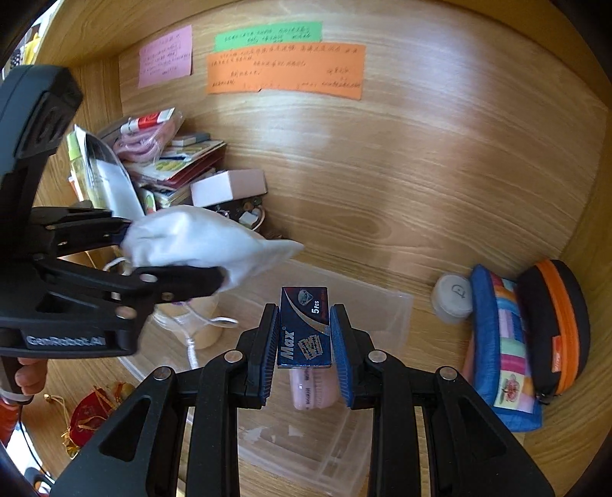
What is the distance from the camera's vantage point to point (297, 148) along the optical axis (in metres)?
0.265

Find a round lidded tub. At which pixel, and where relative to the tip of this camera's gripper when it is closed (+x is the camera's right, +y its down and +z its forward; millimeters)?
(203, 325), offset (-88, 26, 58)

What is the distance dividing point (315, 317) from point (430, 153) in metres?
0.209

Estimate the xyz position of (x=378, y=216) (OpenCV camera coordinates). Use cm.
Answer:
(9.3, -4.6, 27.6)

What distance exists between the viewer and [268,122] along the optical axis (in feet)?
0.840

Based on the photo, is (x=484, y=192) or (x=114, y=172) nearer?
(x=484, y=192)

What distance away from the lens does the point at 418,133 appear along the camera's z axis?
0.655ft

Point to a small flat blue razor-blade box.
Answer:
(305,327)

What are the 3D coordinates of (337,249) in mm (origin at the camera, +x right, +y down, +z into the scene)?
(49, -7, 328)

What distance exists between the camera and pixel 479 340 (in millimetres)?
178

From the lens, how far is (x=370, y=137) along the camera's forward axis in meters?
0.225

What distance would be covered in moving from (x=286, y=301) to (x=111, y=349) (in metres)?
0.089

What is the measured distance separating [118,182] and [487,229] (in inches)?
19.07

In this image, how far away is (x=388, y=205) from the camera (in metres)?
0.263

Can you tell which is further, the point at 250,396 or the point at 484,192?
the point at 484,192

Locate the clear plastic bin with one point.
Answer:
(386, 306)

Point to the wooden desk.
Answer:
(421, 459)

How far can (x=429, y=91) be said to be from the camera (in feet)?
0.544

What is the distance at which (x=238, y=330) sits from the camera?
23.6 centimetres

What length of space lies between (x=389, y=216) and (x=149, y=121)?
34.8 centimetres

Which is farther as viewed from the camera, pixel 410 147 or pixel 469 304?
pixel 469 304
